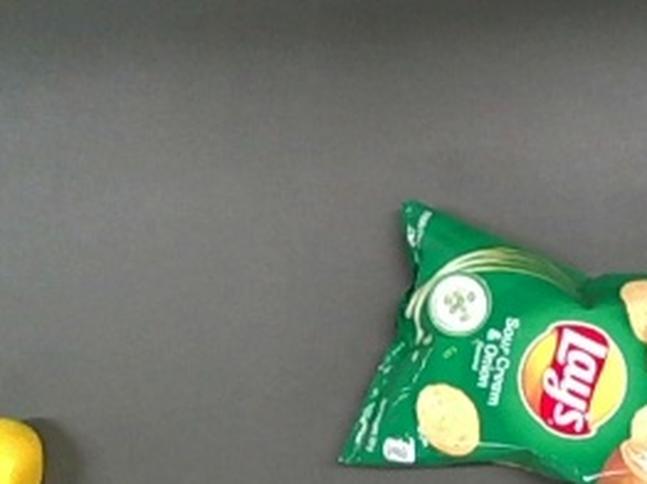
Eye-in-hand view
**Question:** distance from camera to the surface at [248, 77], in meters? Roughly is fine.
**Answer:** 0.63 m.

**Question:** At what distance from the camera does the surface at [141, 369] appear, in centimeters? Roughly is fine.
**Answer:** 65 cm.

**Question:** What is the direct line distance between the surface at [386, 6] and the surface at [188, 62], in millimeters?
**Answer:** 128 mm.

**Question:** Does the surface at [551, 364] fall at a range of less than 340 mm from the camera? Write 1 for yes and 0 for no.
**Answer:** 0

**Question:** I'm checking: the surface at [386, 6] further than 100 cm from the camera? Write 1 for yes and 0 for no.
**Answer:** 0

